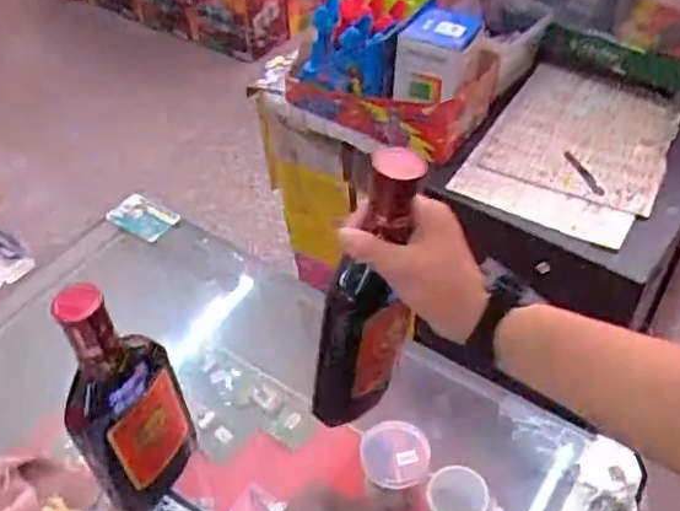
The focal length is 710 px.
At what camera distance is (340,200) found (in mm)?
1456

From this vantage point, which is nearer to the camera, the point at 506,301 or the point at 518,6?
the point at 506,301

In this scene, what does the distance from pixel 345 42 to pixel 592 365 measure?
2.645ft

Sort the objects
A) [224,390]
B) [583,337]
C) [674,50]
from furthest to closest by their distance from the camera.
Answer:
[674,50]
[224,390]
[583,337]

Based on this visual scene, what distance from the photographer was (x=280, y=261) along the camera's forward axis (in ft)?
6.731

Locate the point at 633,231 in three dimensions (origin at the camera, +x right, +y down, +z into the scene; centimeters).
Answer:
(45.4, -3.7, 108.6)

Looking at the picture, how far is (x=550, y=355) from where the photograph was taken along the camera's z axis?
50.7 centimetres

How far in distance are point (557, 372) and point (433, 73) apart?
2.330 ft

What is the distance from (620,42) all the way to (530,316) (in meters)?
1.036

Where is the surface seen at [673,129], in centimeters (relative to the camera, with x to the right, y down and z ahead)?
(59.1, -22.3, 124.2)

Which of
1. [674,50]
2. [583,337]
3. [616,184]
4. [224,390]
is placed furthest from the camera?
[674,50]

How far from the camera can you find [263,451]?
979mm

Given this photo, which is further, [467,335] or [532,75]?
[532,75]

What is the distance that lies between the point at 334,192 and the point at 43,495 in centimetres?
89.7

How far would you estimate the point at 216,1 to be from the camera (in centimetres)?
209.4

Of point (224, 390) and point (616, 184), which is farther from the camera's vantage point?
point (616, 184)

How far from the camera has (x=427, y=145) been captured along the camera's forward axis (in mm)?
1164

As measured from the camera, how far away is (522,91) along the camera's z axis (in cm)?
130.9

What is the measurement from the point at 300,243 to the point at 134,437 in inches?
39.29

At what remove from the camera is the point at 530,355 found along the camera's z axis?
0.506m

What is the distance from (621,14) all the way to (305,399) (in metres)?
0.930

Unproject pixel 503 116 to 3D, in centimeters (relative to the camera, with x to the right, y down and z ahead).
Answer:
(29.5, -25.1, 127.0)

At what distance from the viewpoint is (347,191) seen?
1.430 metres
